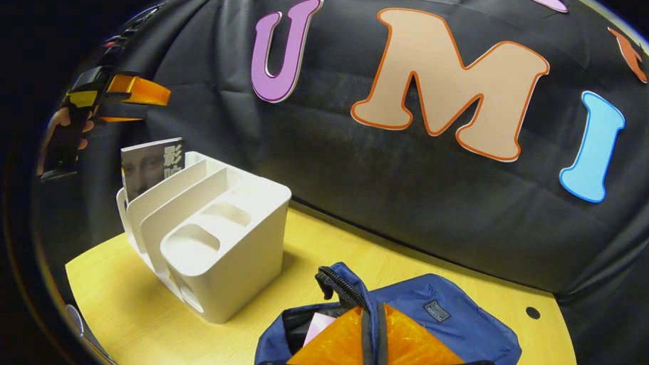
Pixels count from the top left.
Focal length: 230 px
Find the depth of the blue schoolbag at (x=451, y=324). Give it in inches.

10.7

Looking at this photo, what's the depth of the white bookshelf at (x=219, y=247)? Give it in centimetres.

27.1

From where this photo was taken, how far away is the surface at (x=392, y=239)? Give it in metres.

0.608

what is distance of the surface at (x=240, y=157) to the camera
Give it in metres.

0.656

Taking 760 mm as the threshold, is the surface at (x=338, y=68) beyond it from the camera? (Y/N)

N

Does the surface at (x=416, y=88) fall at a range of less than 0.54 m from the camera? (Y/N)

Y

